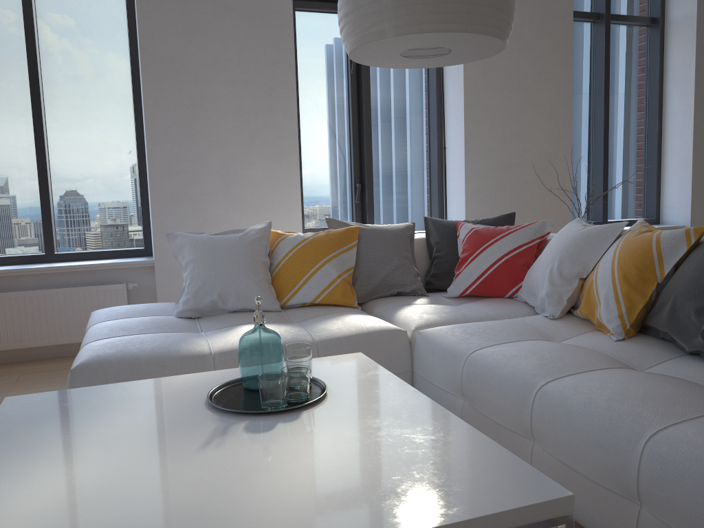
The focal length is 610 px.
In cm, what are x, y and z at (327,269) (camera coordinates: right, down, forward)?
(-12, 3, 305)

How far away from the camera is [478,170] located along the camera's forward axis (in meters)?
4.70

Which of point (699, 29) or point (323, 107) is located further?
point (699, 29)

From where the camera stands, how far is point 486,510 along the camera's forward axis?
1043 millimetres

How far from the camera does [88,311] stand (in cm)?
390

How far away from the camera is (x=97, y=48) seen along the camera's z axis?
4.15 m

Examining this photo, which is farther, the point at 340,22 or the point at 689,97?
the point at 689,97

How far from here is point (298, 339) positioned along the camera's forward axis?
248 cm

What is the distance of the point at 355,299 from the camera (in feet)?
10.00

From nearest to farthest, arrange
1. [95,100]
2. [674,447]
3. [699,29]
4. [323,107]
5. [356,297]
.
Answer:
[674,447]
[356,297]
[95,100]
[323,107]
[699,29]

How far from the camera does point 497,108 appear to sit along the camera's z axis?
4706 mm

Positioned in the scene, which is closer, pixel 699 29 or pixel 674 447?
pixel 674 447

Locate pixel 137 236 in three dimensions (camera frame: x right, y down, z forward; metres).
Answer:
(-1.53, -0.19, 4.35)

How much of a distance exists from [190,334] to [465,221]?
1.72m

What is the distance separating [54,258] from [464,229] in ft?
8.89

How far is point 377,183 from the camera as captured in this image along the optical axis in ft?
16.2

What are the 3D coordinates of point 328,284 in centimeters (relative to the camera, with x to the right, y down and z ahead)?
(-12, 10, 303)

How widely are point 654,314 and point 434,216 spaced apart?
2.98m

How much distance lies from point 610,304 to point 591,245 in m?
0.38

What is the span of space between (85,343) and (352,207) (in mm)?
2682

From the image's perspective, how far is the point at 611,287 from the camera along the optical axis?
2299 mm

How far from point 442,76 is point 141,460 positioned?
3078mm

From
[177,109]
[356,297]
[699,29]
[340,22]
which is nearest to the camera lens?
[340,22]
